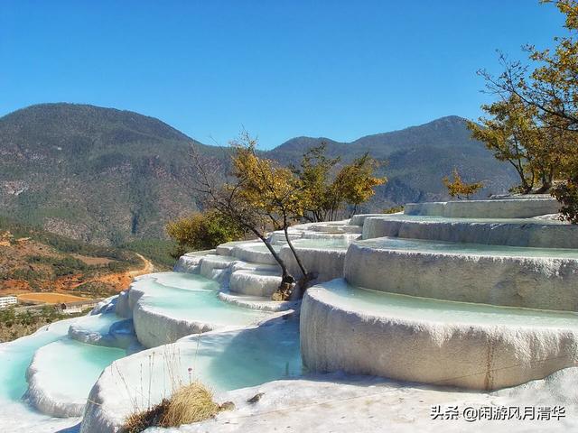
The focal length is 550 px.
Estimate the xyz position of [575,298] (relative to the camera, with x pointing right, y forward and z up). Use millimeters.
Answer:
(3166, 6117, -902)

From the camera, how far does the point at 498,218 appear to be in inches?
470

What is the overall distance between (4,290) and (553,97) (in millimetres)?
51161

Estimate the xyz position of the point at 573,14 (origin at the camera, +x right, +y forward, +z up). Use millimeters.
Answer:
(4794, 9352, 3407)

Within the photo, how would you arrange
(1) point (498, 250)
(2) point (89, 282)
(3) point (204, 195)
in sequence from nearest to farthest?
(1) point (498, 250) → (3) point (204, 195) → (2) point (89, 282)

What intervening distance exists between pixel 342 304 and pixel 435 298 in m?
1.35

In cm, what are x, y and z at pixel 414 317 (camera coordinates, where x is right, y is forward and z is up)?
(128, 566, -104)

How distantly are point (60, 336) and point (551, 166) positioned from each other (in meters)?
14.0

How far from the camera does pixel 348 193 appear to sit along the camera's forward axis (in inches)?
1169

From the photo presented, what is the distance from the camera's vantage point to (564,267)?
6.18 meters

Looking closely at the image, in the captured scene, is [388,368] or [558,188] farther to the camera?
[558,188]

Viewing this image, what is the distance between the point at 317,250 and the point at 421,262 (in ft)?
15.8

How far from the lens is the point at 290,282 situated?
468 inches

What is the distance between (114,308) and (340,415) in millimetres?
12742

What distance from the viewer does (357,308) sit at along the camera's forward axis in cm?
619

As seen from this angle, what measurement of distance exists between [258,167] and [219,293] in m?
3.57

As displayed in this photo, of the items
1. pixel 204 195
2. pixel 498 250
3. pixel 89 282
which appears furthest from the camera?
pixel 89 282

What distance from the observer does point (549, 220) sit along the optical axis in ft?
35.0

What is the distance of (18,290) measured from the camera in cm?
5066

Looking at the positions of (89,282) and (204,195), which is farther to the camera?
(89,282)

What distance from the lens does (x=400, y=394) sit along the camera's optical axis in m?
5.12

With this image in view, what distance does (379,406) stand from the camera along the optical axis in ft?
15.9

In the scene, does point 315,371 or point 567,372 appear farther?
point 315,371
